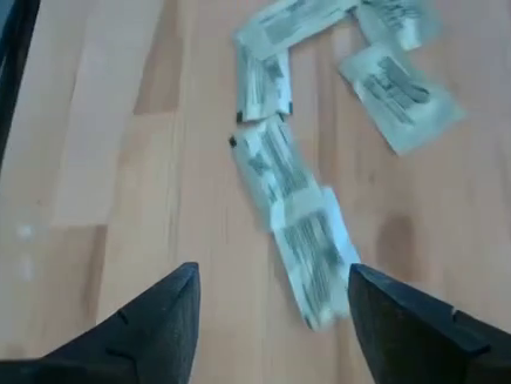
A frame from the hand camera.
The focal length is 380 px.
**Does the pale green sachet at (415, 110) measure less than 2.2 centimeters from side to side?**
no

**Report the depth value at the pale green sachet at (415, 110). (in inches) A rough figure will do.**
7

